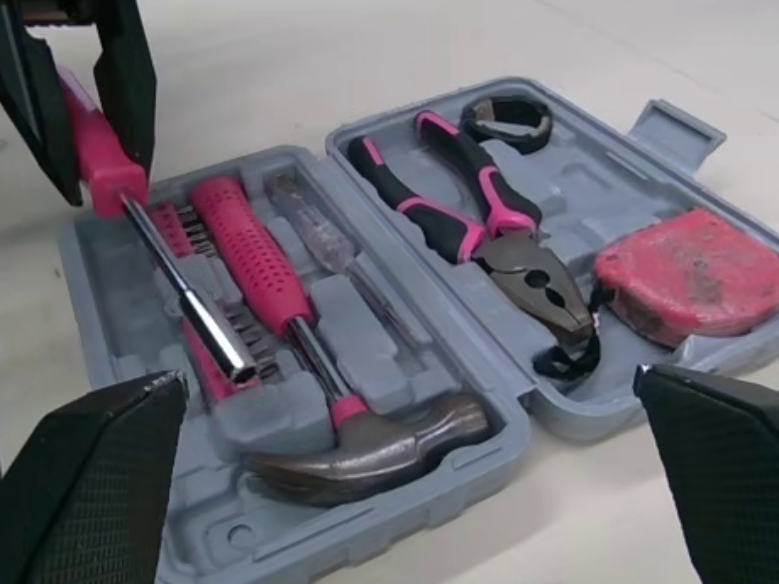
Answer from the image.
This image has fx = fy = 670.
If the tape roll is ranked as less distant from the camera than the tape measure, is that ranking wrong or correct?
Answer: wrong
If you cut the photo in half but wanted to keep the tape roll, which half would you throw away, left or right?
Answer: left
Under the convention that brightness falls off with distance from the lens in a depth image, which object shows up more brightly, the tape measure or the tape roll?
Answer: the tape measure
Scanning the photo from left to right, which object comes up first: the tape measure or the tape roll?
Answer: the tape roll
